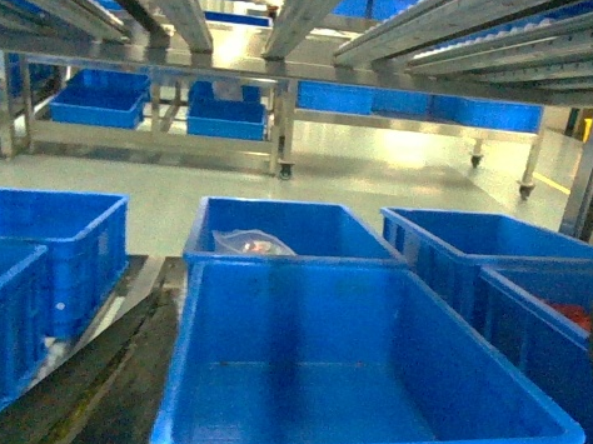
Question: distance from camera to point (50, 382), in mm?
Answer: Approximately 76 mm.

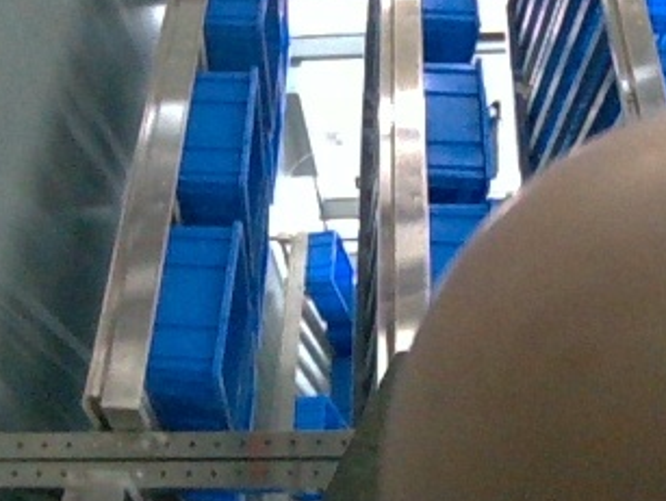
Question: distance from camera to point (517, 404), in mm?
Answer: Approximately 69 mm.

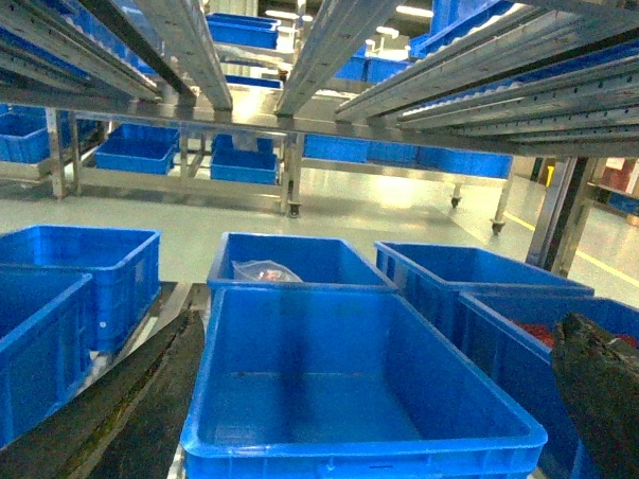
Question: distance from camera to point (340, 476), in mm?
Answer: Approximately 329 mm.

